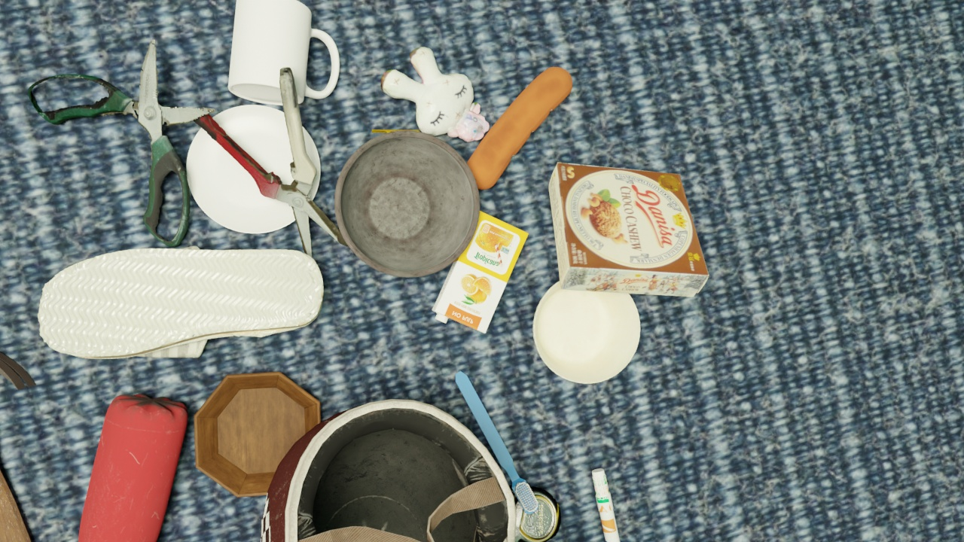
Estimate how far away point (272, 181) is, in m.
0.679
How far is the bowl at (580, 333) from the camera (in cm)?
74.6
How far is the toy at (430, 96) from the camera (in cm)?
74.4
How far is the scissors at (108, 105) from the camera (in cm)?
69.1
